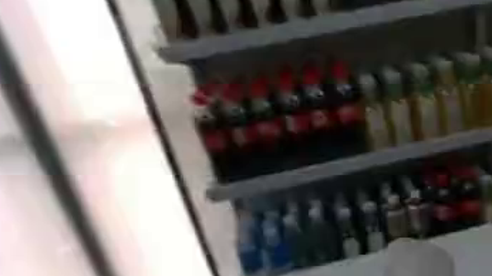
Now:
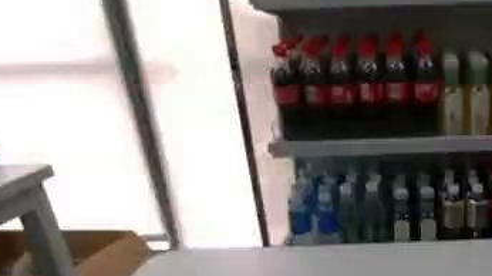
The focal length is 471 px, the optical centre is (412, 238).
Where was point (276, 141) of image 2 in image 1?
[212, 187]
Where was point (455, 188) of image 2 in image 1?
[394, 198]
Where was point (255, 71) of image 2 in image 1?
[178, 123]
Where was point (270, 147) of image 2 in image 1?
[207, 193]
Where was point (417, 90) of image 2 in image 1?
[340, 113]
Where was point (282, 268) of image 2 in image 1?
out of view
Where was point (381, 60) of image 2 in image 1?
[300, 91]
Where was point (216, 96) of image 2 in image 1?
[139, 152]
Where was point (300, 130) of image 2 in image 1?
[234, 171]
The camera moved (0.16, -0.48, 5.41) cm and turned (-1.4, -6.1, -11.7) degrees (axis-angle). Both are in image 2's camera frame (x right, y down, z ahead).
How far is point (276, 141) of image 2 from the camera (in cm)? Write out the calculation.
In image 1: (212, 187)
Lens distortion: small
Without the rotation = (212, 187) rotated by (1.4, 6.1, 11.7) degrees = (283, 144)
Shift in x = 283 - 276 = 7 px, too small to triangulate
Depth by eye ≈ 124.1 cm
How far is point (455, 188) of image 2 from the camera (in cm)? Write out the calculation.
In image 1: (394, 198)
Lens distortion: small
Without the rotation = (394, 198) rotated by (1.4, 6.1, 11.7) degrees = (454, 189)
Shift in x = 454 - 455 = -1 px, too small to triangulate
Depth by eye ≈ 131.5 cm
